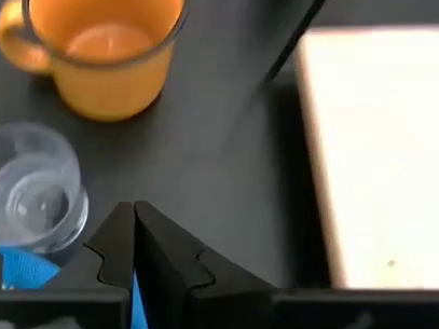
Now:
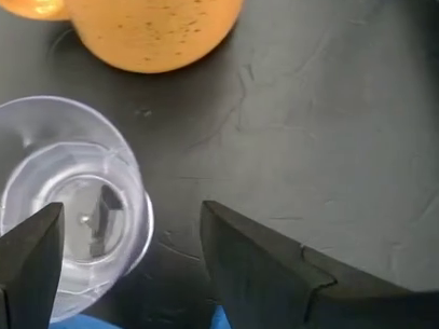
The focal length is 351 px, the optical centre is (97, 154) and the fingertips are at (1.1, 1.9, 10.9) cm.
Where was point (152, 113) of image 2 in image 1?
[98, 143]
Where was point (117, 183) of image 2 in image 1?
[67, 186]
